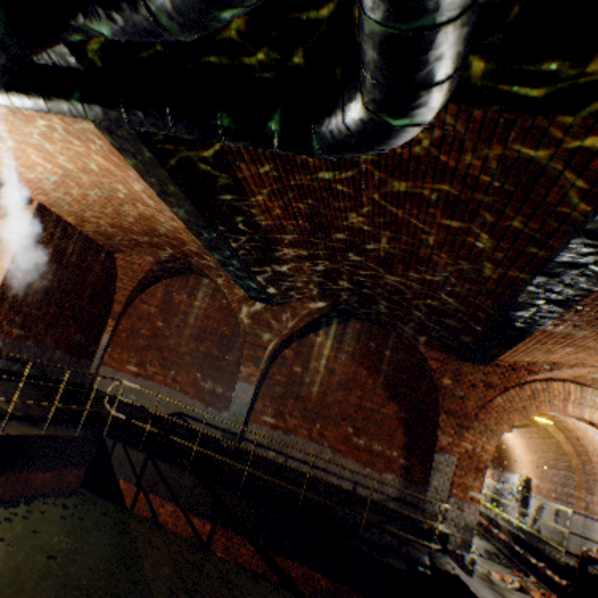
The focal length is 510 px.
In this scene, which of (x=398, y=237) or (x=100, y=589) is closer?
(x=398, y=237)

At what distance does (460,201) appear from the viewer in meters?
5.70

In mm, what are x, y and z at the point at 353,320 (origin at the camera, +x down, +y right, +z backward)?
(499, 1359, -14071)

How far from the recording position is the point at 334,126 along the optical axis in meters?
3.86

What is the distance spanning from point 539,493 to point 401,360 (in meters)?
12.9

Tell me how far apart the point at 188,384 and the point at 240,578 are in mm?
5058

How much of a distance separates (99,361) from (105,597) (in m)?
5.97

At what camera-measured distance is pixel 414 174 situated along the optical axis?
556cm

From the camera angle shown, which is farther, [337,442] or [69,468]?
[337,442]

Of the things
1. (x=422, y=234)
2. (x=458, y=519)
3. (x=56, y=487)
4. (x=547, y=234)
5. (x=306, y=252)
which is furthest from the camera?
(x=458, y=519)

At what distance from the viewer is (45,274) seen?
11.5 metres

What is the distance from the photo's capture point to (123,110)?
14.5ft

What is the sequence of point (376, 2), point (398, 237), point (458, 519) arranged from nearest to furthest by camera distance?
point (376, 2) < point (398, 237) < point (458, 519)

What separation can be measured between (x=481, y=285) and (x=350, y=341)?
644cm

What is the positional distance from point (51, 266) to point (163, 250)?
2868mm

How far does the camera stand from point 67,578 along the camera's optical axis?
11.2 m

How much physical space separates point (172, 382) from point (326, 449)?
4510 mm

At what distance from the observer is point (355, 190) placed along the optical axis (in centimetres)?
639

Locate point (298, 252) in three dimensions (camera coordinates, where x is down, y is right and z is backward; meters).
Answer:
(-0.89, -0.06, -9.36)

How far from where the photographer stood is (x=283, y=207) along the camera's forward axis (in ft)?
24.4

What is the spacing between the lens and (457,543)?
12505mm

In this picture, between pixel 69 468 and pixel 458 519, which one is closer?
pixel 69 468

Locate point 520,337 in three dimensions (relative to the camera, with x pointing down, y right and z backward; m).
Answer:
(0.56, 3.48, -8.99)
